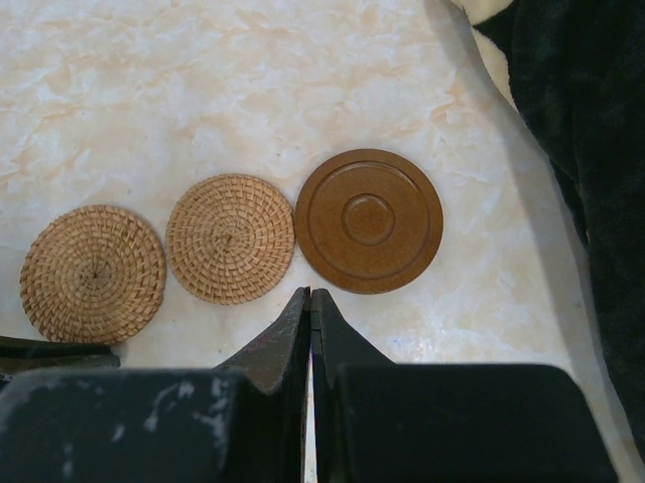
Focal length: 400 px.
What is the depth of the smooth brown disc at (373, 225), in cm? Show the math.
Real span: about 10.8 cm
Opposite edges: (317, 169), (421, 273)
Span in pixels = sqrt((421 - 317)^2 + (273 - 169)^2) = 147 px
Distance from the camera = focal length * real span / span in pixels = 400 * 10.8 / 147 = 29.4 cm
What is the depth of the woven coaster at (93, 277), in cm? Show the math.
Real span: about 10.7 cm
Opposite edges: (22, 271), (164, 276)
Span in pixels = sqrt((164 - 22)^2 + (276 - 271)^2) = 142 px
Distance from the camera = focal length * real span / span in pixels = 400 * 10.7 / 142 = 30.1 cm
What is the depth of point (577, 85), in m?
0.245
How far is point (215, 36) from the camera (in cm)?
32.7
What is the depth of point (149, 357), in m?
0.285
